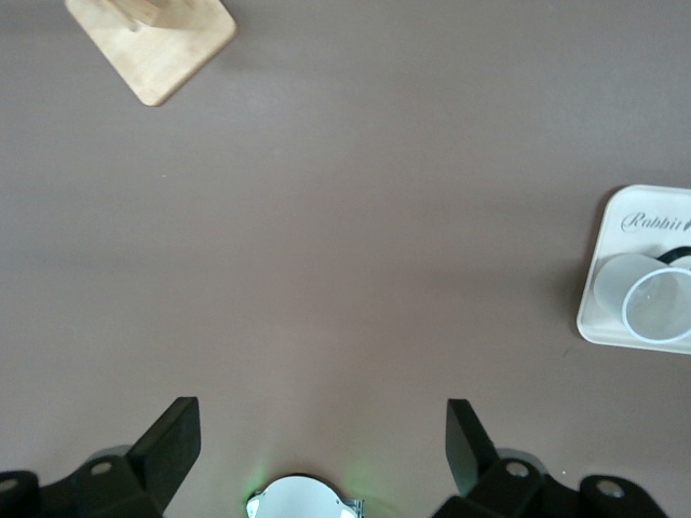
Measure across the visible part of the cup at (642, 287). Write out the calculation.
Physical size: about 10.8 cm
Edges: (642, 255), (642, 340)
Size in the image = 340 - 255 = 85 px
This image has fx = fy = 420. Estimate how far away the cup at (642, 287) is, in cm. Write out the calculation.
Depth = focal length * physical size / size in the image = 420 * 10.8 / 85 = 53.4 cm
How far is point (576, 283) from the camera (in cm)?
57.4
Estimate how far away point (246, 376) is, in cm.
65.7
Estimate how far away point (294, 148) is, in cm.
55.6
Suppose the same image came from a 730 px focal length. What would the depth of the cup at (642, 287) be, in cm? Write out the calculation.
Depth = focal length * physical size / size in the image = 730 * 10.8 / 85 = 92.8 cm
